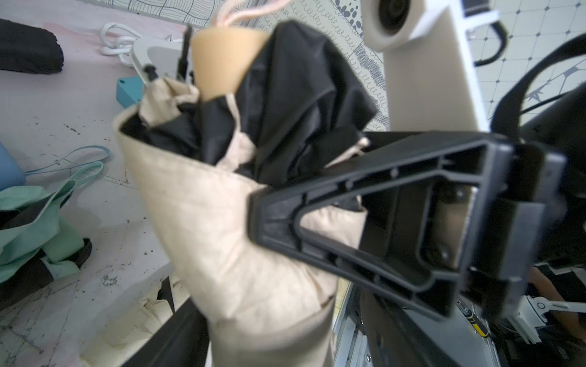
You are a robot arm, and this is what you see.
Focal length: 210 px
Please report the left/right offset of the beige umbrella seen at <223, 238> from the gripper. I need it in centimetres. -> Left: 2.0 cm.
